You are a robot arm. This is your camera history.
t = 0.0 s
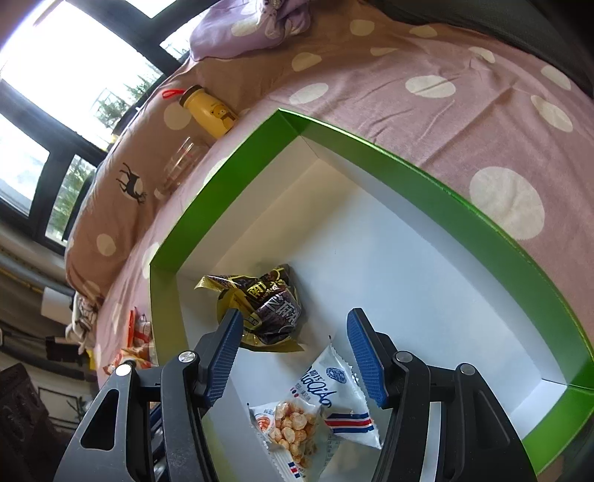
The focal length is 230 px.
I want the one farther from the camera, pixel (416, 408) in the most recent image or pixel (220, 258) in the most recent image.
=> Pixel (220, 258) in the most recent image
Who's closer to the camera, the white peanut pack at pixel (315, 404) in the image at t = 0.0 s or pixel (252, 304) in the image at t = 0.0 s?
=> The white peanut pack at pixel (315, 404) in the image at t = 0.0 s
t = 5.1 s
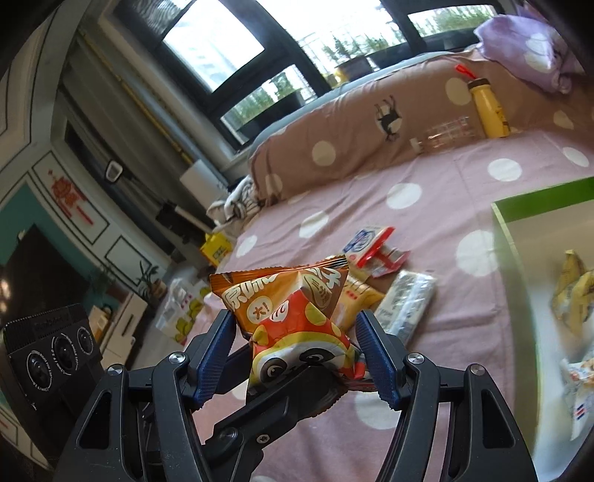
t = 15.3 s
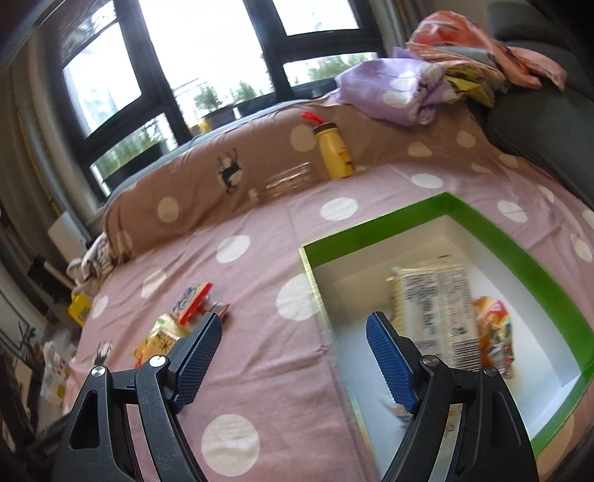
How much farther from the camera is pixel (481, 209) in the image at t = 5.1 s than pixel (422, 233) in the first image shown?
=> 103mm
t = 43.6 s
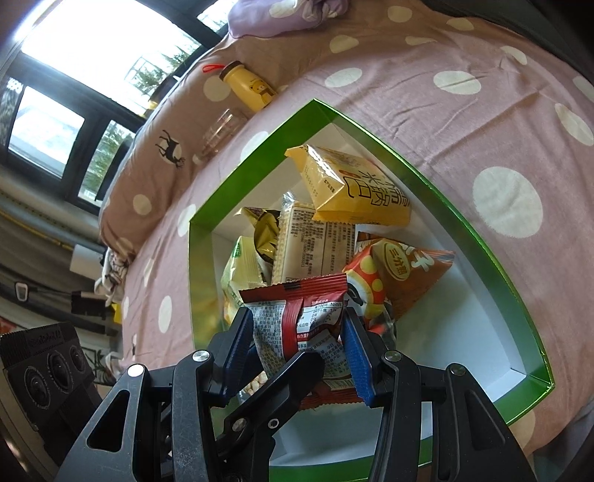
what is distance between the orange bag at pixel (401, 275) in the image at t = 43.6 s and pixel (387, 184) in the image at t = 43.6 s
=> Around 68mm
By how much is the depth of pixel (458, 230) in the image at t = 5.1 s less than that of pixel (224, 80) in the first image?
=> 115mm
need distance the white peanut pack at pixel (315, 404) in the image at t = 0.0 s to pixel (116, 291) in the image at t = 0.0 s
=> Around 596mm
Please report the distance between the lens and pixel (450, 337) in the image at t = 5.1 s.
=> Around 179mm
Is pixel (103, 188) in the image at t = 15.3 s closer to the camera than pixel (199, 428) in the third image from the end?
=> No
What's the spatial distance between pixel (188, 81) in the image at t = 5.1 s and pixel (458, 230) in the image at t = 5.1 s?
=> Around 1522mm
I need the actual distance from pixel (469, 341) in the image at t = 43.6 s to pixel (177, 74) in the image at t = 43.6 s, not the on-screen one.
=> Around 1428mm
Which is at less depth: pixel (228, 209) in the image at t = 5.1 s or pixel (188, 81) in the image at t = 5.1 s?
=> Pixel (228, 209) in the image at t = 5.1 s
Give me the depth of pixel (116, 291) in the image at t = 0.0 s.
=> Around 453mm
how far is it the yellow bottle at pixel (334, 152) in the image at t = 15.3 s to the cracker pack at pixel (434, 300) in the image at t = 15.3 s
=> Around 438mm
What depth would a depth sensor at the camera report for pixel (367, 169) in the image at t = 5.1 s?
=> Around 522mm
